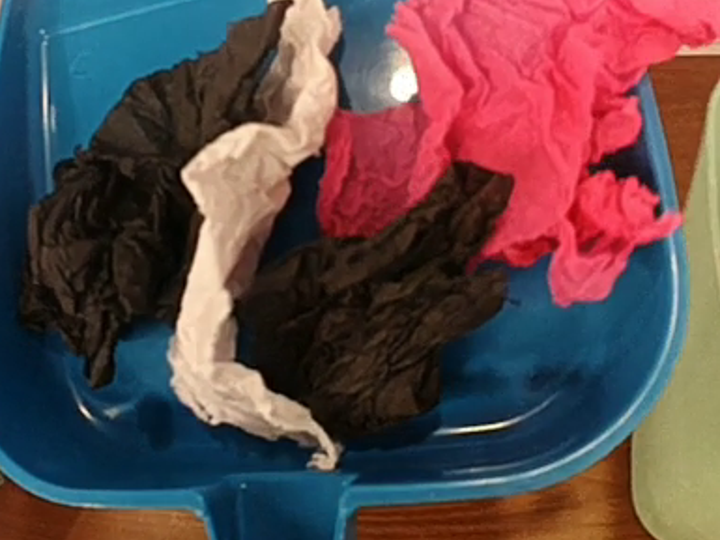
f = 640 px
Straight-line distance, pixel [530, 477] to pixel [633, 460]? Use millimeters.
Around 381 mm
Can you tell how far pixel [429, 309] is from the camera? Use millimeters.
Around 96 mm
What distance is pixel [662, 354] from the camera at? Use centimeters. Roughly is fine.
Around 8 cm
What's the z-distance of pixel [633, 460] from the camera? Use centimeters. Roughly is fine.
Around 40 cm
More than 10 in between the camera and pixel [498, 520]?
Yes
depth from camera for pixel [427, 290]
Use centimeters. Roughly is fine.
Around 10 cm
